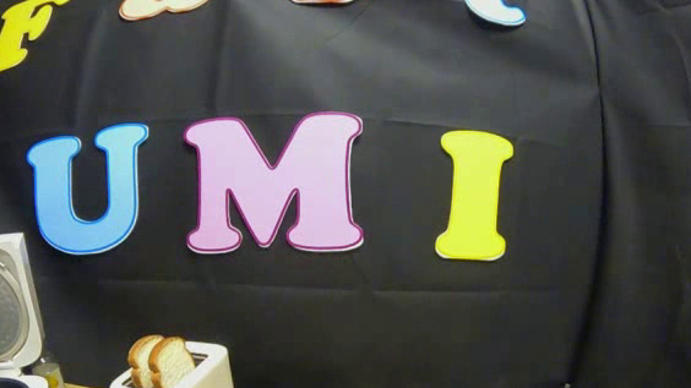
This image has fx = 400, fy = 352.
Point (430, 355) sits seventy-six centimetres from the camera.
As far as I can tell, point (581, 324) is eighty centimetres from the camera.
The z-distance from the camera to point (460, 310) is seventy-seven centimetres.
